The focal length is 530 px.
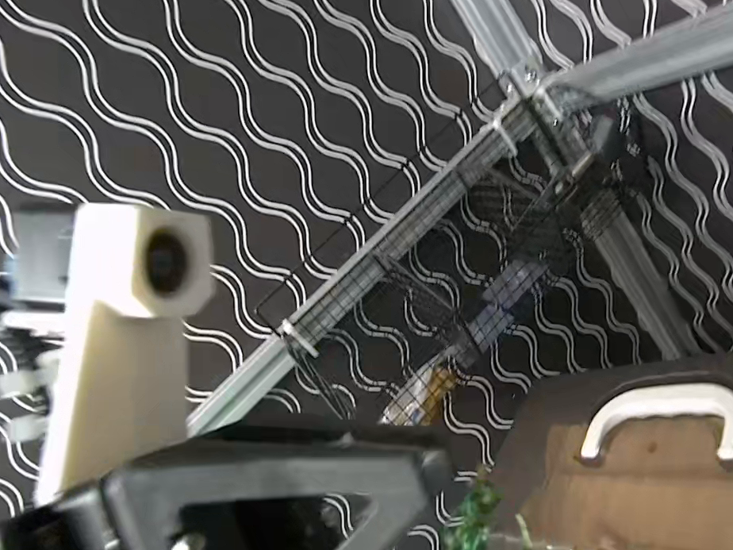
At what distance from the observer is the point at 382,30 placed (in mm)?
573

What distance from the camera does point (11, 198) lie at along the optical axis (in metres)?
0.511

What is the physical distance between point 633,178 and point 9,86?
57.5cm

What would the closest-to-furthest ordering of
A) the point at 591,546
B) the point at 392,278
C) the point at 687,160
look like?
the point at 591,546
the point at 687,160
the point at 392,278

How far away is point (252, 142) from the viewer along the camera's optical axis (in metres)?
0.549

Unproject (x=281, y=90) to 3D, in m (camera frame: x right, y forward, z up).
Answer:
(-0.071, 0.552, 0.158)

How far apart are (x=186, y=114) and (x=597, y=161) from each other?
1.215 feet

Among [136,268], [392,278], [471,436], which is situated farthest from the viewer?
[471,436]

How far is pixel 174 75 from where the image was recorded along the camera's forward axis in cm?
53.0

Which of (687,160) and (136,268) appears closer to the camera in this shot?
(136,268)

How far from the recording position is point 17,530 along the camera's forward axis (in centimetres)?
15.3

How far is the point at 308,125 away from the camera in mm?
560

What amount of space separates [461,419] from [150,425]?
1.581 ft

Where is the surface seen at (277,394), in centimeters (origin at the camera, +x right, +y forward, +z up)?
(-8.5, 57.6, -11.7)

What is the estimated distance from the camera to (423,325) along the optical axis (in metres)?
0.606

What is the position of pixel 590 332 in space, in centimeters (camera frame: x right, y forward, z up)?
(30.1, 66.6, -7.0)

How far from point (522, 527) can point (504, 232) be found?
1.102 ft

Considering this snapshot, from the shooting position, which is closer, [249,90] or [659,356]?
[249,90]

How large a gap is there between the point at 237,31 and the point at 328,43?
7.9 cm

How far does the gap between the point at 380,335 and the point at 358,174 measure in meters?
0.159

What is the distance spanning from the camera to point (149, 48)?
0.524 m

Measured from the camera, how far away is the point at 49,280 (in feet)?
0.637
